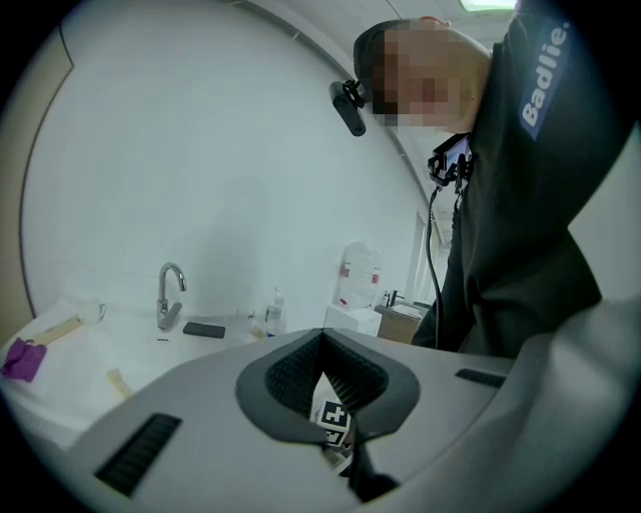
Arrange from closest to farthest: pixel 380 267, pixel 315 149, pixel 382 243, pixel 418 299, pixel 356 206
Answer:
pixel 315 149, pixel 380 267, pixel 356 206, pixel 382 243, pixel 418 299

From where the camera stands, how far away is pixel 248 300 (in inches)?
25.37

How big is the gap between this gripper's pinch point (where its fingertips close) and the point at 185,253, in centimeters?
61.4

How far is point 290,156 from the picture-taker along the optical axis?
0.698 m

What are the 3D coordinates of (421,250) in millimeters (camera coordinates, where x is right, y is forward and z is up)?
(2208, 2984, 146)

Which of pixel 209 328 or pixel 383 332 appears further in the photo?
pixel 383 332

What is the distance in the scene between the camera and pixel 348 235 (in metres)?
1.091

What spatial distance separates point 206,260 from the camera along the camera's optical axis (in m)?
0.506

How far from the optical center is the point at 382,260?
1016 mm

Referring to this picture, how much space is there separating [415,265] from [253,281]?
3.052 metres

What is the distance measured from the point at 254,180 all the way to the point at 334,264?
2.257 feet

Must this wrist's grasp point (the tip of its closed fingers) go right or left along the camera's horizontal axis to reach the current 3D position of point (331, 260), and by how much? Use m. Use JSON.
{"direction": "right", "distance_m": 0.057}

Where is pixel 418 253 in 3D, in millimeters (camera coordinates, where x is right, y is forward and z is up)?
(2020, 2835, 74)

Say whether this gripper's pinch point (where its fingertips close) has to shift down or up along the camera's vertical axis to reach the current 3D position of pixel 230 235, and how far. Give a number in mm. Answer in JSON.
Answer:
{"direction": "up", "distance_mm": 142}

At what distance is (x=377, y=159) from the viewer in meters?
1.304

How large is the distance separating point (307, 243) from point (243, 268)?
371 mm

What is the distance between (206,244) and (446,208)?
432.0 cm

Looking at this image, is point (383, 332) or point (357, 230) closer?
point (357, 230)

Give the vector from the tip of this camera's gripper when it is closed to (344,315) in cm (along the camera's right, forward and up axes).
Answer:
(14.3, 84.8, -32.8)

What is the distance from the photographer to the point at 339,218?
3.299 feet

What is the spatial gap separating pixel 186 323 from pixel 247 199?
55.4cm

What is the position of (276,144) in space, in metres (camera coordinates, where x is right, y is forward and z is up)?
(-0.219, 0.633, 0.561)

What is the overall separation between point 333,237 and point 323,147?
0.592 metres

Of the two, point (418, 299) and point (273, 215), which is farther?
point (418, 299)

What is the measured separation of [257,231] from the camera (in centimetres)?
64.3

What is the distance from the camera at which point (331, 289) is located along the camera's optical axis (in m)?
1.029

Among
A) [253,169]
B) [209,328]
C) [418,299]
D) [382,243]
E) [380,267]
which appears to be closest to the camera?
[209,328]
